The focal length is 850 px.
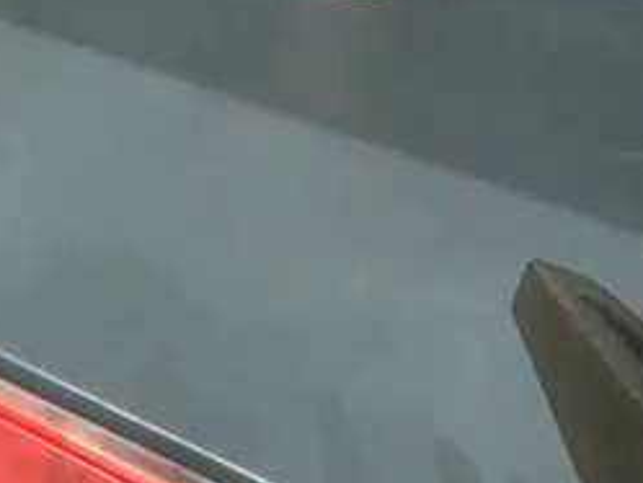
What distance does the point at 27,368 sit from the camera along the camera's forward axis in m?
0.225

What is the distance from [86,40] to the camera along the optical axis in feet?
1.094

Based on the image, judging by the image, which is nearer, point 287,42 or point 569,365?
point 569,365

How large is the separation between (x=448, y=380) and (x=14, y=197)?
0.147m

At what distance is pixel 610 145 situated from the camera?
33.0 cm

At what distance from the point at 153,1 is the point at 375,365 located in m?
0.194

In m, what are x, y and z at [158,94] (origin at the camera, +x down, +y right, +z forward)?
(-0.054, -0.060, 0.317)

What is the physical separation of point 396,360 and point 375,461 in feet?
0.111

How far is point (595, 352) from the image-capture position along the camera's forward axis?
0.367 feet

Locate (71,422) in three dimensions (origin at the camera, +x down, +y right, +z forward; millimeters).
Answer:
(48, -65, 216)

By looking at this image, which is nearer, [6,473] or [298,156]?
[6,473]

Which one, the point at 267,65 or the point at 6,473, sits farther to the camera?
the point at 267,65

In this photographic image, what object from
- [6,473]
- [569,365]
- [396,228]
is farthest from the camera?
[396,228]

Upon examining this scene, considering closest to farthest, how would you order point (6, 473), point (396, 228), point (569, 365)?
point (569, 365), point (6, 473), point (396, 228)

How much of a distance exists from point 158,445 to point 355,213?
10.8cm

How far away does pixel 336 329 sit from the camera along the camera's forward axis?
9.98 inches

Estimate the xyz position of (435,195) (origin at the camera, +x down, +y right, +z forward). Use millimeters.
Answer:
(-15, 36, 299)

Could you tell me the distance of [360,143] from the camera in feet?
1.024

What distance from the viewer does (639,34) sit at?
0.380 meters

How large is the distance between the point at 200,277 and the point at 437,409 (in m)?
0.078

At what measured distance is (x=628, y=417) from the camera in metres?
0.105

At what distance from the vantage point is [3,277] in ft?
0.809
